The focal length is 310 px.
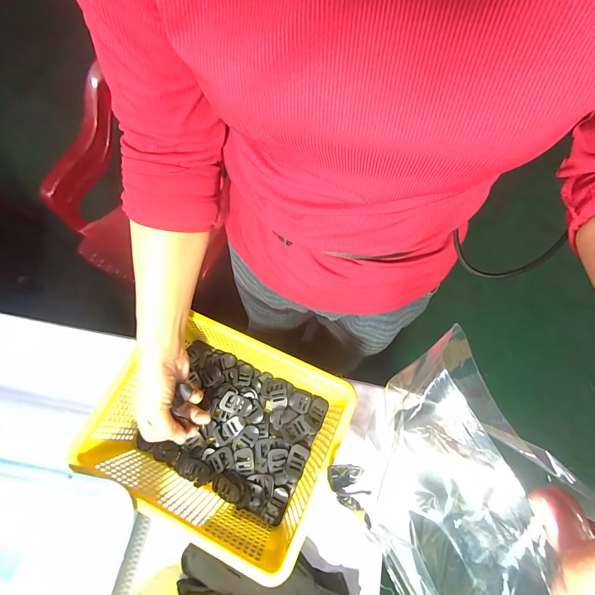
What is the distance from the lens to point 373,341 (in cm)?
46.3

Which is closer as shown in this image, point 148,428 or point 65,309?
point 148,428

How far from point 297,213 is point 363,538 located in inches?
15.41

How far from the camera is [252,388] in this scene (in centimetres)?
43.2

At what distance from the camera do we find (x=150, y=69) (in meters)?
0.215

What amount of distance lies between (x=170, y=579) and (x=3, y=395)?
0.429m

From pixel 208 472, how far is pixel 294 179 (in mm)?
364

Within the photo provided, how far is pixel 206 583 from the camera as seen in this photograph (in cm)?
34.5

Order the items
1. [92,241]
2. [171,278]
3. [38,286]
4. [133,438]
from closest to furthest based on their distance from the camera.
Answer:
1. [171,278]
2. [133,438]
3. [92,241]
4. [38,286]

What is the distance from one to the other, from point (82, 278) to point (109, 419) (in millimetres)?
1560

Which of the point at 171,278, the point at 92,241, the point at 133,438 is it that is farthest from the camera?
the point at 92,241

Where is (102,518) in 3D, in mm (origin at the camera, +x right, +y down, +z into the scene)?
(-273, 311, 443)

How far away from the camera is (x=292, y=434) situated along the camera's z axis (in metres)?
0.409

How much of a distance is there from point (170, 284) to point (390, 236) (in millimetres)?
227

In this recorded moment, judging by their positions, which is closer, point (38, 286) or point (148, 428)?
point (148, 428)

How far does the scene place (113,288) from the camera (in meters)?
1.816

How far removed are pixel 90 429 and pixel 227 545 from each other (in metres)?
0.196

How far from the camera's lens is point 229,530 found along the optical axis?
0.338 m

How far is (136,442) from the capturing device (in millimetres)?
420

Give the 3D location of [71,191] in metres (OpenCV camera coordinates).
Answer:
(-0.606, -0.285, 0.871)

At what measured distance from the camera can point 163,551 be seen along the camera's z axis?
1.248 feet

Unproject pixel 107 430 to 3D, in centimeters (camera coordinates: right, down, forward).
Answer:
(-22.5, 15.8, 37.5)
